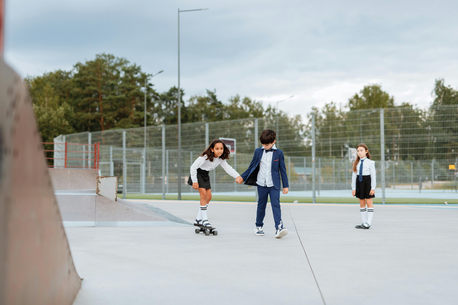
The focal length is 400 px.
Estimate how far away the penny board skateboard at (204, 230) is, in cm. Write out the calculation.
Edge pixels: (195, 229), (217, 233)
True size: about 36.0 cm
Apparent size = sqrt((217 - 195)^2 + (233 - 229)^2) = 22 px
Distance = focal length * true size / apparent size = 400 * 36.0 / 22 = 654.5 cm
